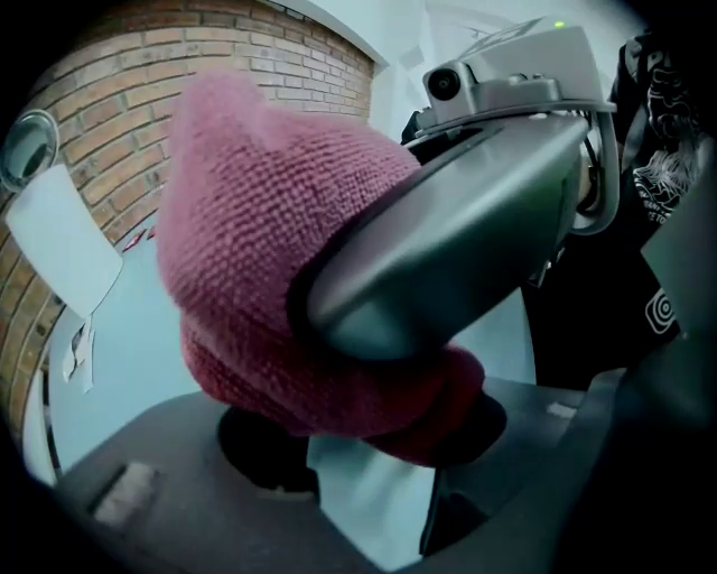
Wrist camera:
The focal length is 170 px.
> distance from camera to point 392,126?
I'd say 117.0 centimetres.
